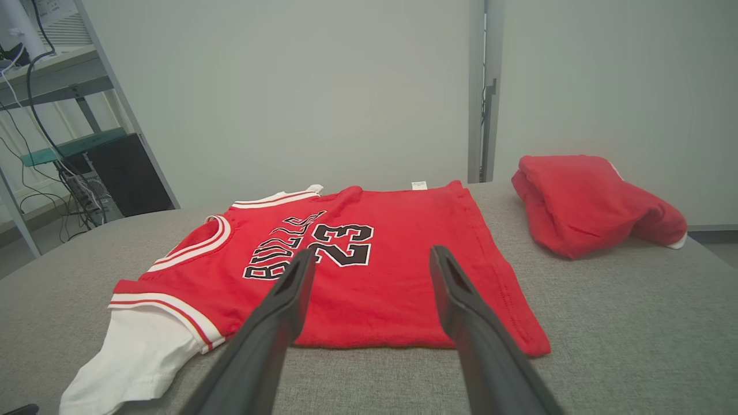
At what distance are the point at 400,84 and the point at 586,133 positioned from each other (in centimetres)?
48.5

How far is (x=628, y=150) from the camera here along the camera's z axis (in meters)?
0.708

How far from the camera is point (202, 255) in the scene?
1.184ft

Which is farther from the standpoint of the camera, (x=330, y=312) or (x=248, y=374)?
(x=330, y=312)

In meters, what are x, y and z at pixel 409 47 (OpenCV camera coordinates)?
(0.096, -0.434, 0.668)

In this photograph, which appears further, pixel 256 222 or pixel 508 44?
pixel 508 44

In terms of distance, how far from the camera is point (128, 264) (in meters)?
0.451

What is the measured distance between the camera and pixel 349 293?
0.280 m

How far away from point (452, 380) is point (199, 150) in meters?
0.955

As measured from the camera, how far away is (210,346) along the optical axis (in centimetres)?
25.7

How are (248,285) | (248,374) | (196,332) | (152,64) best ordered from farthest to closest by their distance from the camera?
1. (152,64)
2. (248,285)
3. (196,332)
4. (248,374)

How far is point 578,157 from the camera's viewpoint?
0.367 m

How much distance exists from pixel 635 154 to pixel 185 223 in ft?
3.550

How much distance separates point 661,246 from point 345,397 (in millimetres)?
352

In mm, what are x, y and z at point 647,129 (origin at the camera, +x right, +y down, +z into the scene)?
(690, -251, 676)

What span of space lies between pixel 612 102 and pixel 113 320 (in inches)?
39.81

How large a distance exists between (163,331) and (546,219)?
15.98 inches

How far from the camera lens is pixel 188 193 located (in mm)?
954

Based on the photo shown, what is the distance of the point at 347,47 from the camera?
68.4 centimetres

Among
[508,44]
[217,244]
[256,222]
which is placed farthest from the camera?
[508,44]

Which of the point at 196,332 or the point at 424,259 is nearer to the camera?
the point at 196,332

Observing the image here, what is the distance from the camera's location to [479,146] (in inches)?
29.84

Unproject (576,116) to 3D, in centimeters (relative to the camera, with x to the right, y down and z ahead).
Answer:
(51.4, -28.2, 68.9)
